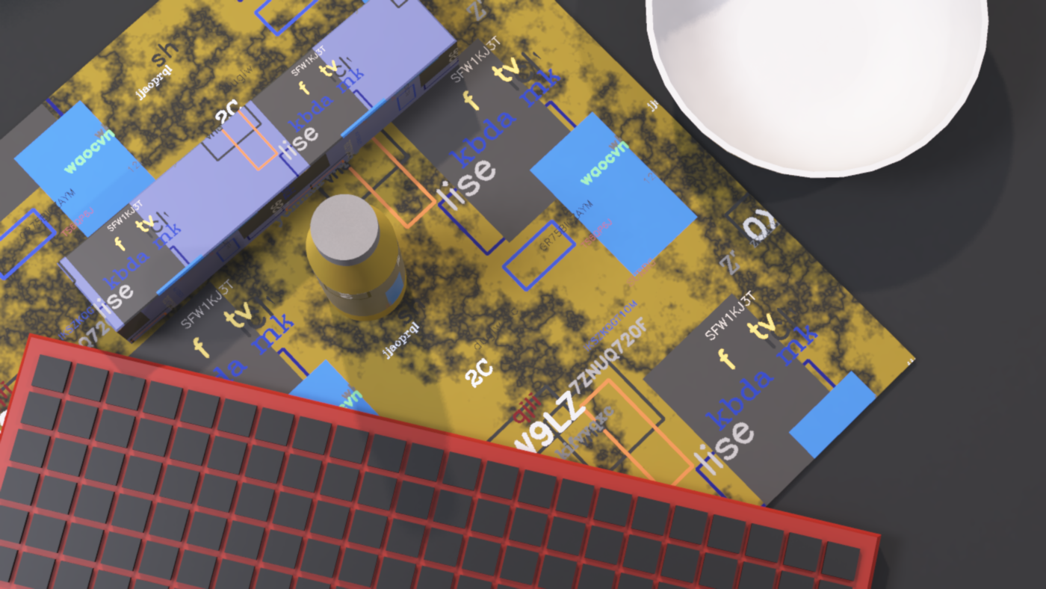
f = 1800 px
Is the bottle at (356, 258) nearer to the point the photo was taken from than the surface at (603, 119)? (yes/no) Yes.
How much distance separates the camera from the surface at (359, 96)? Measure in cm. 89.8 centimeters.
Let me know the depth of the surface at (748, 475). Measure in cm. 90.2 centimeters.
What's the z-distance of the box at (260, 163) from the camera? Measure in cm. 89.1 centimeters.
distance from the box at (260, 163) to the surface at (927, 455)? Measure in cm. 36.4 centimeters.
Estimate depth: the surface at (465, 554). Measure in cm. 87.7 centimeters.
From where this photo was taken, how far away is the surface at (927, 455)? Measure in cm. 90.8 centimeters.
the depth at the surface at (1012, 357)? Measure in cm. 91.7 centimeters.
